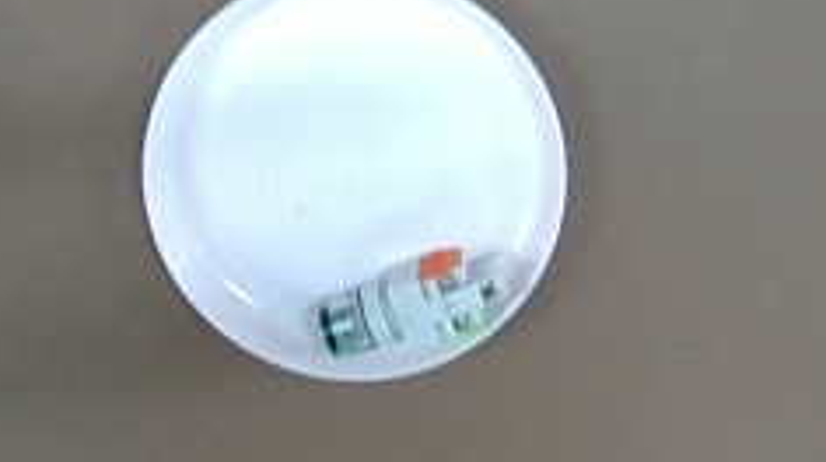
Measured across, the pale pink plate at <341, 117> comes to 184 mm.
